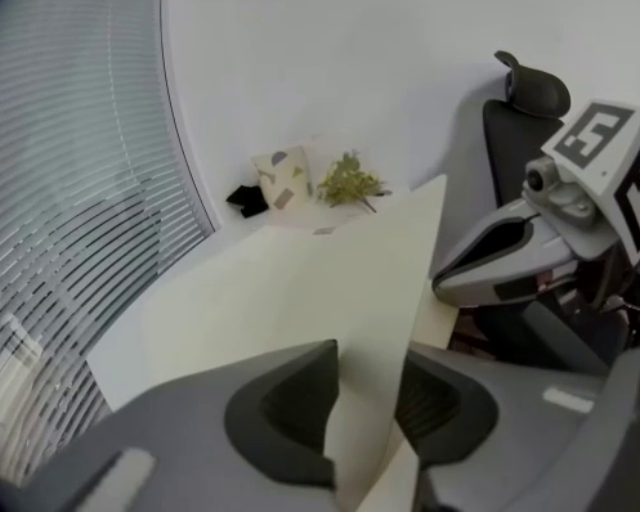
From the lens, the spot at pixel (424, 149) is about fifty-two centimetres away.
The spot at pixel (251, 107) is more remote from the camera than the spot at pixel (347, 100) by nine centimetres.
In the comparison between the spot at pixel (237, 169) and the spot at pixel (423, 162), the closer to the camera is the spot at pixel (423, 162).
The camera sees the spot at pixel (423, 106) at a depth of forty-five centimetres.
Along the camera's viewing axis, the spot at pixel (263, 175) is fifty-nine centimetres out.
